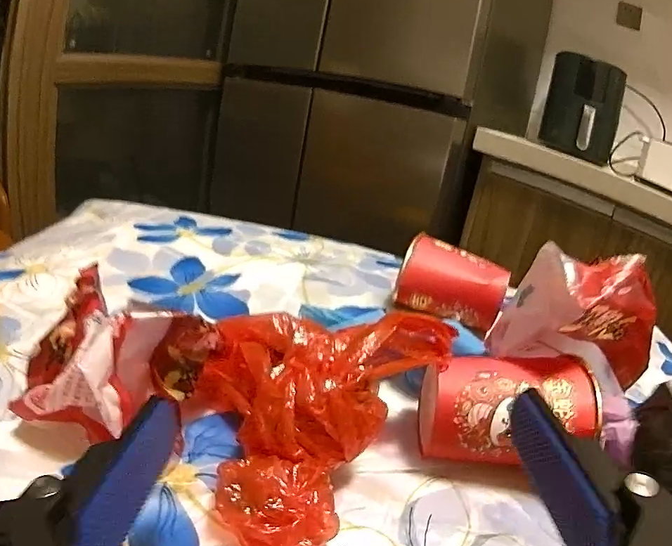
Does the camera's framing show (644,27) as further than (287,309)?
Yes

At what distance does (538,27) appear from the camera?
3.363 ft

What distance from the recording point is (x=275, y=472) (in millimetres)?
141

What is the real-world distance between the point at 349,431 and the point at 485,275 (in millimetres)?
204

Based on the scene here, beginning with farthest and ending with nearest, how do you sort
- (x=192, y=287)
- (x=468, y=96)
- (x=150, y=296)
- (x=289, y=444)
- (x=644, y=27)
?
1. (x=644, y=27)
2. (x=468, y=96)
3. (x=192, y=287)
4. (x=150, y=296)
5. (x=289, y=444)

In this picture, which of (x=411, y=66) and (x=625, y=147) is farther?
(x=625, y=147)

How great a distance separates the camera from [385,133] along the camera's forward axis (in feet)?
2.82

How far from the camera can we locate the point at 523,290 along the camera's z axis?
209 millimetres

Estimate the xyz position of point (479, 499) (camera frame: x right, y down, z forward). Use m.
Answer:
(0.071, 0.112, 0.183)

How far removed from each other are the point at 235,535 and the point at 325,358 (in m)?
0.08

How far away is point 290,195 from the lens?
105.1cm

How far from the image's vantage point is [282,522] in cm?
13.2

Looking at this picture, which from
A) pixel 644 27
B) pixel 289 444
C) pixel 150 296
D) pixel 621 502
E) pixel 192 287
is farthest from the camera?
pixel 644 27

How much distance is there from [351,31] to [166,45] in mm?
557

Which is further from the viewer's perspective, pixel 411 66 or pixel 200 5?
pixel 200 5

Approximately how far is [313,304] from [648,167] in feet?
3.42

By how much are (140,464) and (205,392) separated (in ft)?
0.41

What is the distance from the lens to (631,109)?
104.3 centimetres

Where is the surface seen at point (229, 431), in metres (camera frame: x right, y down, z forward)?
(-0.052, 0.077, 0.193)

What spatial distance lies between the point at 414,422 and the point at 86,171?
106.6 centimetres

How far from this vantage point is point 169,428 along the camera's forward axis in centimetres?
10.7

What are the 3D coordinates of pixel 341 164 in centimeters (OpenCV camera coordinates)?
(1.3, -24.4, 94.0)

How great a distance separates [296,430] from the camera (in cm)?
15.4
